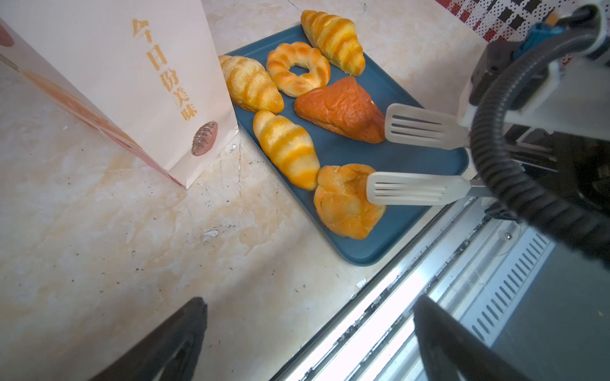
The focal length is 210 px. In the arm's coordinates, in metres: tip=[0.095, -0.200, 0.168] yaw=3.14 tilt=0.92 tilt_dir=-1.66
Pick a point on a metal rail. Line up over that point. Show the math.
Metal rail: pixel (372, 317)
Spot straight below the gripper: (291, 303)
Error right in the image ≈ 0.094 m
Error up in the image ≈ -0.014 m
Image right, in the arm's axes = (cos(yaw), sin(yaw)) = (cos(3.14), sin(3.14)) = (-1.000, 0.002)
Image up, in the arm's axes = (-sin(yaw), cos(yaw)) = (-0.002, -1.000)
Move = error right · image right + error up · image up = 0.094 · (-1.000, 0.002) + (-0.014) · (-0.002, -1.000) = (-0.094, 0.014) m
New position = tip + move = (0.095, -0.200) + (-0.094, 0.014) = (0.001, -0.186) m
Distance to move = √((-0.094)² + 0.014²) = 0.095 m
Lined up already (within 0.02 m)? 0.095 ≥ 0.02, so no
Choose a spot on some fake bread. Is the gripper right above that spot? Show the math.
Fake bread: pixel (340, 109)
Spot straight below the gripper: (291, 303)
Error right in the image ≈ 0.059 m
Error up in the image ≈ 0.226 m
Image right, in the arm's axes = (cos(yaw), sin(yaw)) = (cos(3.14), sin(3.14)) = (-1.000, 0.002)
Image up, in the arm's axes = (-sin(yaw), cos(yaw)) = (-0.002, -1.000)
Move = error right · image right + error up · image up = 0.059 · (-1.000, 0.002) + 0.226 · (-0.002, -1.000) = (-0.059, -0.226) m
New position = tip + move = (0.095, -0.200) + (-0.059, -0.226) = (0.036, -0.426) m
Distance to move = √((-0.059)² + (-0.226)²) = 0.234 m
Lined up (within 0.02 m)? 0.234 ≥ 0.02, so no
